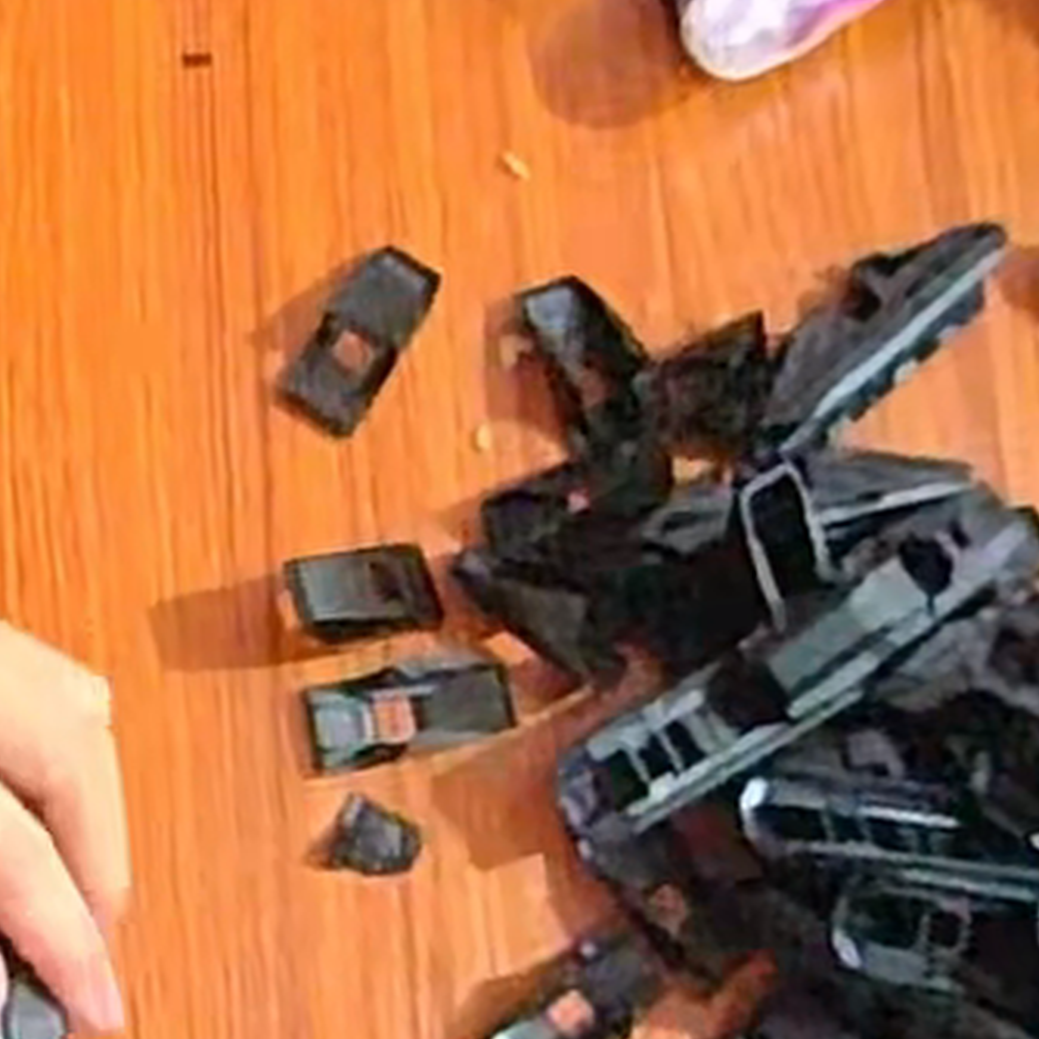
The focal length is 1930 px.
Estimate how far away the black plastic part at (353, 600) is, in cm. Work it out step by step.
Edge pixels: (291, 605), (436, 583)
Physical size ≈ 2.9 cm
Size in pixels = √((436 - 291)² + (605 - 583)²) = 147 px
Depth = focal length × physical size / size in pixels = 1930 × 2.9 / 147 = 38.1 cm
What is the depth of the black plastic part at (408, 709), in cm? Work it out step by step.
Edge pixels: (306, 735), (511, 683)
Physical size ≈ 4.2 cm
Size in pixels = √((511 - 306)² + (735 - 683)²) = 211 px
Depth = focal length × physical size / size in pixels = 1930 × 4.2 / 211 = 38.4 cm
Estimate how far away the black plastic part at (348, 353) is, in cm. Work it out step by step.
Edge pixels: (411, 254), (307, 422)
Physical size ≈ 4.1 cm
Size in pixels = √((411 - 307)² + (422 - 254)²) = 198 px
Depth = focal length × physical size / size in pixels = 1930 × 4.1 / 198 = 40.0 cm
